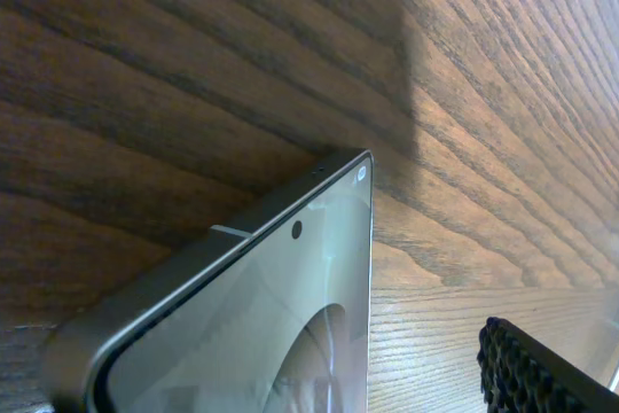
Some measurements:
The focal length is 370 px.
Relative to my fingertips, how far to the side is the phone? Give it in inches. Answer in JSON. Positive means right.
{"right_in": -0.9}
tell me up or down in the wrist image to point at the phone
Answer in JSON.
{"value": "up"}
